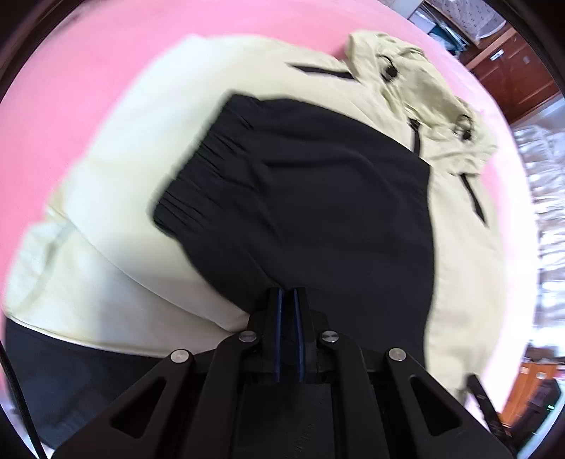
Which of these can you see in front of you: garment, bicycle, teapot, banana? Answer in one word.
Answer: Garment
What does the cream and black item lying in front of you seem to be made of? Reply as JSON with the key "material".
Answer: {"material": "fabric"}
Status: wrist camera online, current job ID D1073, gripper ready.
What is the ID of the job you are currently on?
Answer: My current job ID is D1073.
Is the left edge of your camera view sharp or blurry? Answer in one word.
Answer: Blurry
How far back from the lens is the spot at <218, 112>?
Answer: ~12.5 cm.
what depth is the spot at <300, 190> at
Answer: ~11.7 cm.
